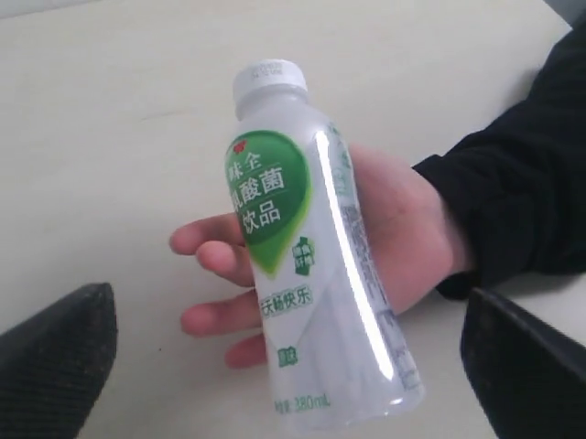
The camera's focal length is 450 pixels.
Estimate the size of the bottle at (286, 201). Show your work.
Physical span ≈ 15.5 cm
Edge pixels: (244, 69), (356, 420)
Span in pixels = √((356 - 244)² + (420 - 69)²) = 368 px
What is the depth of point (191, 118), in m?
0.350
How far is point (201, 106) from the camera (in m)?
0.357
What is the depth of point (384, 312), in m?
0.171
